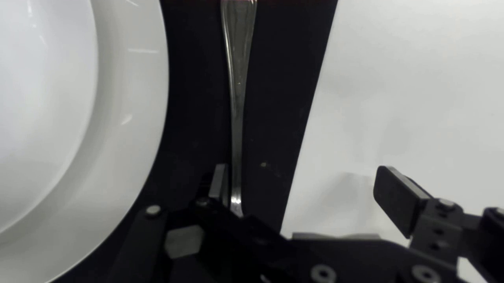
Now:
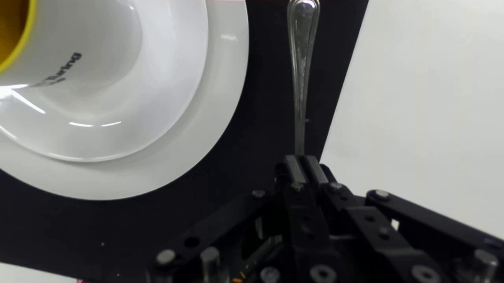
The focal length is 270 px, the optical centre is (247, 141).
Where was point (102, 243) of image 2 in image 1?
out of view
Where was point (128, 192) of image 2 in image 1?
out of view
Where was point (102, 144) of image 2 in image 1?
out of view
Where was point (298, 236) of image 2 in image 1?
on the gripper
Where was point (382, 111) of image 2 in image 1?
[360, 149]
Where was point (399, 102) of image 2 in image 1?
[381, 137]
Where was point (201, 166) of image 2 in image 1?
[114, 238]
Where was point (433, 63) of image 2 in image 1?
[421, 86]
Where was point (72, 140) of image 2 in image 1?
out of view
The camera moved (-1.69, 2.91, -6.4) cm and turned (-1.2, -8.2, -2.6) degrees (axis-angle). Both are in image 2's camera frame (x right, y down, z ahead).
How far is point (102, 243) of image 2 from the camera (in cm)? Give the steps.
Match in image 1: out of view, so can't triangulate
Estimated depth: about 25.4 cm
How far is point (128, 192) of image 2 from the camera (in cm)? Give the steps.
Match in image 1: out of view, so can't triangulate
Estimated depth: about 21.3 cm
